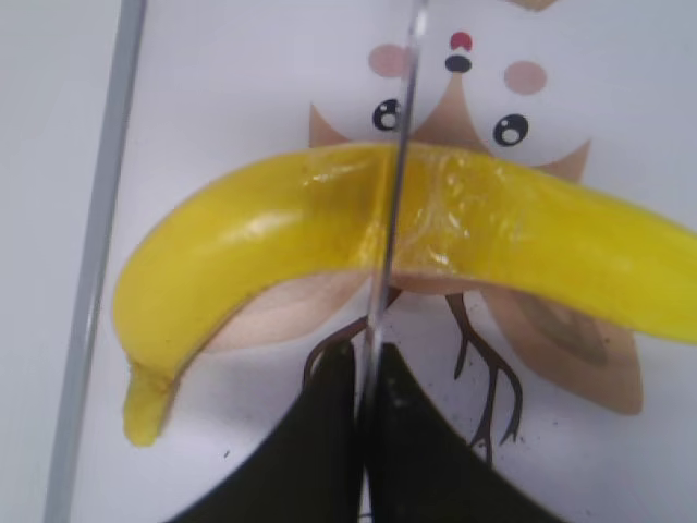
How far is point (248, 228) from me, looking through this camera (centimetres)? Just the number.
13.7
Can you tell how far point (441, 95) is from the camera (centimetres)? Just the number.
17.0
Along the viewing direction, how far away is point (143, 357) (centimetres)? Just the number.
15.1
